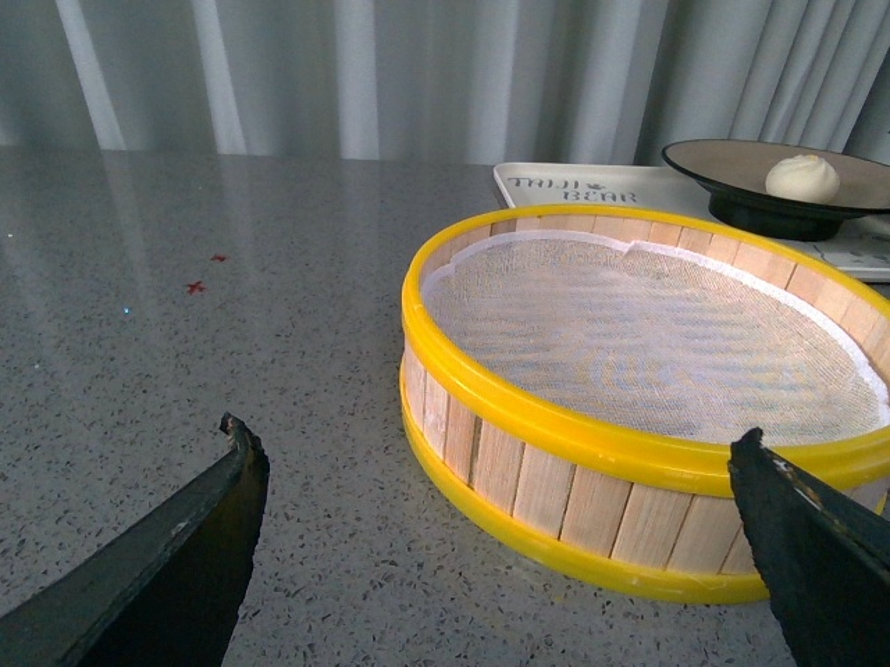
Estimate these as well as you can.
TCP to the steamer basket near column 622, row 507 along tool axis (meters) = 0.05
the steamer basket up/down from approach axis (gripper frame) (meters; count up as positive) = -0.06
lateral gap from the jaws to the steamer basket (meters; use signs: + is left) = -0.05
